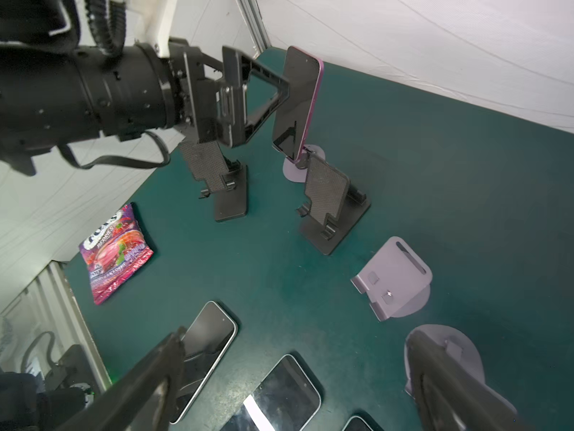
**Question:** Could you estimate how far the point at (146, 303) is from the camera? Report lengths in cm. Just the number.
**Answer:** 45

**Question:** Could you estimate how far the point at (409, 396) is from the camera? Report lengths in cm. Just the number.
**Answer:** 29

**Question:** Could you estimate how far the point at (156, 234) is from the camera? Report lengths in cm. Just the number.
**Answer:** 51

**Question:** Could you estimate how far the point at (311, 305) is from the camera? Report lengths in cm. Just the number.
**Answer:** 36

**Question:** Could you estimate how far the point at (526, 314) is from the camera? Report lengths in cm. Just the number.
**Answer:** 28

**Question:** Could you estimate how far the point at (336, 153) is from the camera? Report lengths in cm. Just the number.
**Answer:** 45

